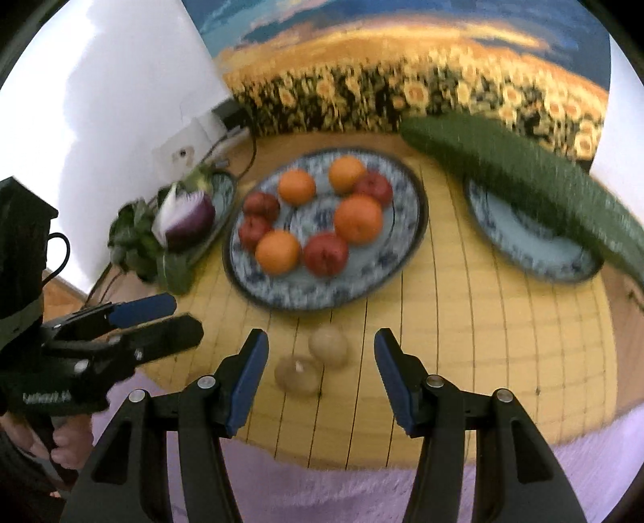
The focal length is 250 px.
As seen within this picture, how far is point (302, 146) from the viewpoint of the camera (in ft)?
1.009

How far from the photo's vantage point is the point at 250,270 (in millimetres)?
200

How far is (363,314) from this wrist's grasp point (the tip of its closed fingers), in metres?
0.043

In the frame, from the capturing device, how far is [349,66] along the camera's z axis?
0.206 meters

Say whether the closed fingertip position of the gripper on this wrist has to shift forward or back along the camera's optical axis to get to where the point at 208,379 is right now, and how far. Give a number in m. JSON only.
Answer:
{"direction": "back", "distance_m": 0.055}

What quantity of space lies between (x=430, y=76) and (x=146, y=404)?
0.315 m

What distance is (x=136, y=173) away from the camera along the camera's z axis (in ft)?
1.012

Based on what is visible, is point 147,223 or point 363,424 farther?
point 147,223

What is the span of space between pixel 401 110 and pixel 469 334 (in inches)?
9.56

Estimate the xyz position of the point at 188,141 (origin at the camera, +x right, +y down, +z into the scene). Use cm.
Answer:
(-22.4, -21.3, 32.8)

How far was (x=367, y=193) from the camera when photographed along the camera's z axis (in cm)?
17.5

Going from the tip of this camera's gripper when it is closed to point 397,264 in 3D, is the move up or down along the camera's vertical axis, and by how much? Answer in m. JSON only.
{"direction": "up", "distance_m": 0.040}

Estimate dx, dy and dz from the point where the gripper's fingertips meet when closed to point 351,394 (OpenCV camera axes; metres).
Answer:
(0.016, 0.040, 0.009)

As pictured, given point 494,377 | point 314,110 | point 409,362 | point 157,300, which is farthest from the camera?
point 314,110

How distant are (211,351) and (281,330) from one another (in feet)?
0.226

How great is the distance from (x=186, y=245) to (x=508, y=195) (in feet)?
0.970

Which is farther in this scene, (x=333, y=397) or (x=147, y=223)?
(x=147, y=223)

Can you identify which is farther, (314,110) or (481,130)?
(314,110)

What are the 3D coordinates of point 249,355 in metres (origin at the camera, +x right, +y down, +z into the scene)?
(-0.029, 0.035, 0.092)

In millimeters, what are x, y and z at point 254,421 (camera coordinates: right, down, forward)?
(-47, 106, 144)

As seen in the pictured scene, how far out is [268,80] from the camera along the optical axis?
10.27 inches

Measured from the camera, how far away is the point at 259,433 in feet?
0.456

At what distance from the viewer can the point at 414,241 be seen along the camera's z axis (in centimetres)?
15.6

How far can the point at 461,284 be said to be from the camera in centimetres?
15.0

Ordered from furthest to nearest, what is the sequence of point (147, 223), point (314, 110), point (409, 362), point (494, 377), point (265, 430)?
point (314, 110)
point (147, 223)
point (265, 430)
point (494, 377)
point (409, 362)

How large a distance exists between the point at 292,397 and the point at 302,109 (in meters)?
0.336

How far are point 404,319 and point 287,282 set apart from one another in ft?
0.291
